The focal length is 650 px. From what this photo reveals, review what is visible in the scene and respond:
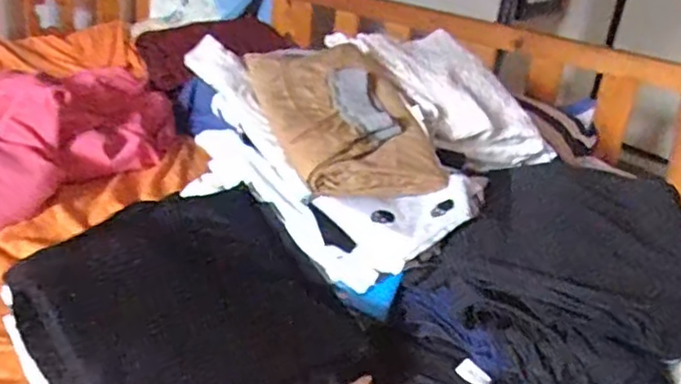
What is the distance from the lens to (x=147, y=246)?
0.57 m

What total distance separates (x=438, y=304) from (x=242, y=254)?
0.19 meters

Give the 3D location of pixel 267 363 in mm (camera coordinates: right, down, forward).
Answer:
(-58, 136, 515)

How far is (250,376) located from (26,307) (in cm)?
17.7

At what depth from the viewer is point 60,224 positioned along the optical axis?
2.746 ft

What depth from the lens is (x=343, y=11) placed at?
1.50m

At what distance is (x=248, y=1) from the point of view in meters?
1.64

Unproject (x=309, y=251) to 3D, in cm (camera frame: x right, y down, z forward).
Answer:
(-3.1, 5.9, 64.6)

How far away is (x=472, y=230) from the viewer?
60.2 cm

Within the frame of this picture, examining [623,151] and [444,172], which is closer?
[444,172]

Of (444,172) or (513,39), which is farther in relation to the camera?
(513,39)

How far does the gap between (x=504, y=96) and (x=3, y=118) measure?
693 millimetres

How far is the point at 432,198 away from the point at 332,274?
121mm

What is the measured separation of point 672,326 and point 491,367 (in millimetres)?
159

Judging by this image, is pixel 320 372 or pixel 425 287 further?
pixel 425 287

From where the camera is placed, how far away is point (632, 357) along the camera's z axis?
1.792 feet

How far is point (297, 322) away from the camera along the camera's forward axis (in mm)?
557

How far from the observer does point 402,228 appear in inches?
23.18

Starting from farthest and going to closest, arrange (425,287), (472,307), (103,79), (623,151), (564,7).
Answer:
(564,7) > (103,79) > (623,151) > (425,287) > (472,307)

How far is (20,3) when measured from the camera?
1.56 m

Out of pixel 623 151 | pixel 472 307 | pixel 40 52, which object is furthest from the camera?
pixel 40 52

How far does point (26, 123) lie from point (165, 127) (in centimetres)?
24.3

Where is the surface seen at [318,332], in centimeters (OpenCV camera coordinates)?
(-1.9, 12.2, 56.0)
